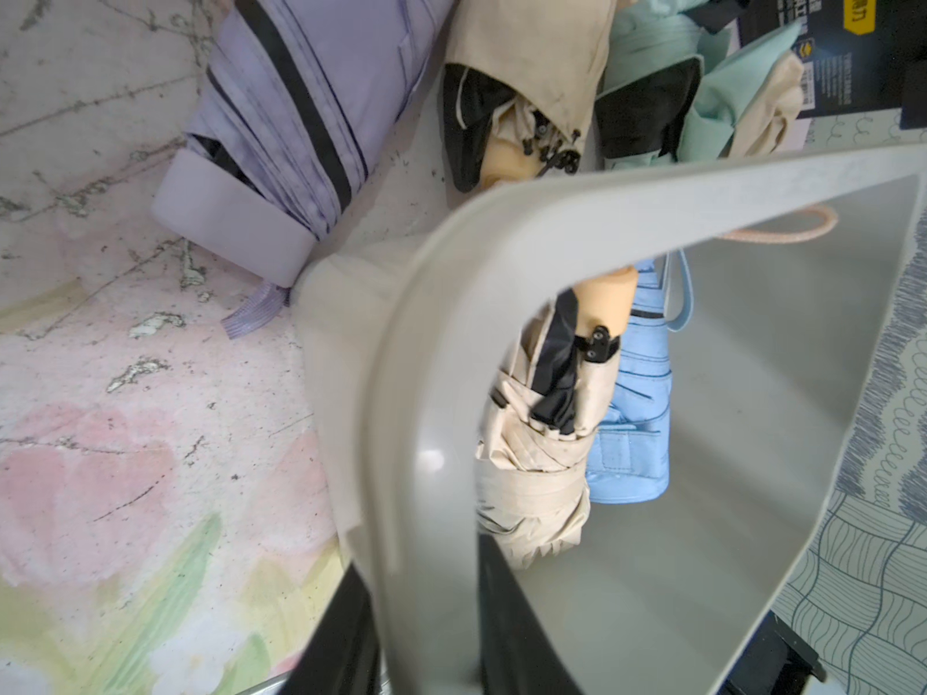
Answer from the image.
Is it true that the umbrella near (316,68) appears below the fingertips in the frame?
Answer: No.
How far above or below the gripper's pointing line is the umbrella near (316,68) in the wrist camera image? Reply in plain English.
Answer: Offset is 104 millimeters up.
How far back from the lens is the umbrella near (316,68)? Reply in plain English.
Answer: 127 millimeters from the camera.
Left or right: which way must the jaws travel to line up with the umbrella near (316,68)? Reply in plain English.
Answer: From what I can see, left.
